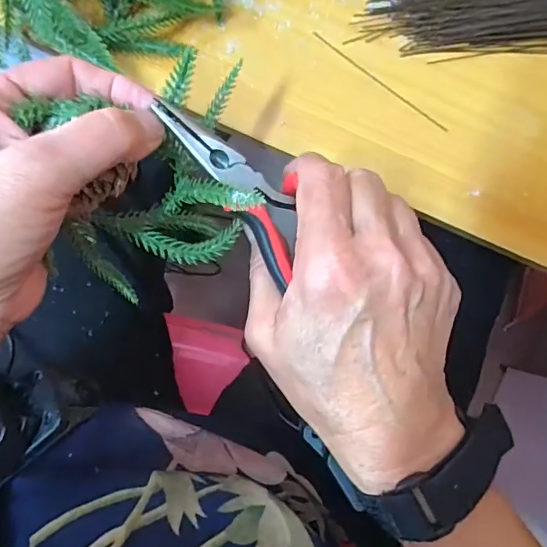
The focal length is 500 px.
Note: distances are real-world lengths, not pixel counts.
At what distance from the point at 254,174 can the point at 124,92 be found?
6.4 cm

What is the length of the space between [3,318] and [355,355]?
0.447 ft

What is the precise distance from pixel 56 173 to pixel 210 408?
0.331 meters

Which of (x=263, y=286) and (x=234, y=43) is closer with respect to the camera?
(x=263, y=286)

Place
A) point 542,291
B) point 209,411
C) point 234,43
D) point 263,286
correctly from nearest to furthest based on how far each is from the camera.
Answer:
point 263,286
point 234,43
point 209,411
point 542,291

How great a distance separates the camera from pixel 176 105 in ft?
0.689

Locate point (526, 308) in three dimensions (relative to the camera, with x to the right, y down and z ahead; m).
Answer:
(0.380, 0.052, 0.745)

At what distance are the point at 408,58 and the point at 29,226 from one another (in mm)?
242

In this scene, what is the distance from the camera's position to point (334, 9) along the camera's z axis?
300mm

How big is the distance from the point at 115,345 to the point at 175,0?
0.823 ft

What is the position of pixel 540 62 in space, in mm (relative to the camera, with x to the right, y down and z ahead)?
(164, -129, 304)

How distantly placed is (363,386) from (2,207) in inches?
5.70

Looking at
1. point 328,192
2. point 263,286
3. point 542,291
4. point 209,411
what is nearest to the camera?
point 328,192

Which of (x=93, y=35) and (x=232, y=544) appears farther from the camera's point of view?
(x=93, y=35)

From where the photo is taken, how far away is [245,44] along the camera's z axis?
11.81 inches

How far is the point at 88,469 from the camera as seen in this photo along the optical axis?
27.8 cm

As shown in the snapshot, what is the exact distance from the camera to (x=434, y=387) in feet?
0.672

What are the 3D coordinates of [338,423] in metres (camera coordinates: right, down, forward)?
(0.026, 0.060, 0.200)

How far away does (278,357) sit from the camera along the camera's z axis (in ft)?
0.676

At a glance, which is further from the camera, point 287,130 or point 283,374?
point 287,130

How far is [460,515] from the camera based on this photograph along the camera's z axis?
0.194m

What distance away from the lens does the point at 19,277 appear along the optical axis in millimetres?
182

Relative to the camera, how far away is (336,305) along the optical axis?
18.9 centimetres
